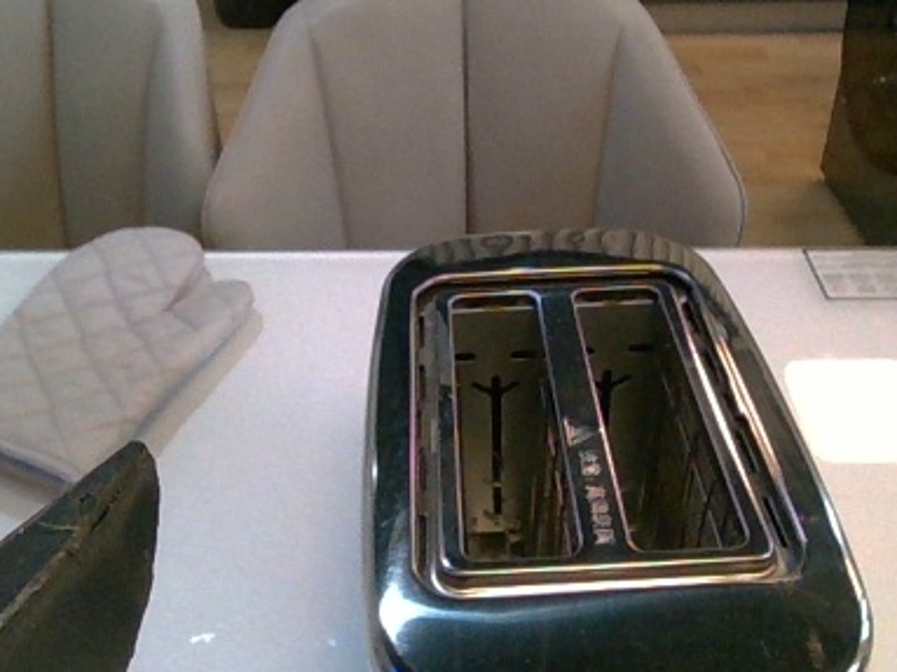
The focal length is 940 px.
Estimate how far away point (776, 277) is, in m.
0.752
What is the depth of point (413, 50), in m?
0.894
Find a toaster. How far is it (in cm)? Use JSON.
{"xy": [614, 635], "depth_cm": 26.0}
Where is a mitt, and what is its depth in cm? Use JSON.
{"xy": [78, 347], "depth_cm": 63.6}
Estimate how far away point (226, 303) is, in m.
0.687
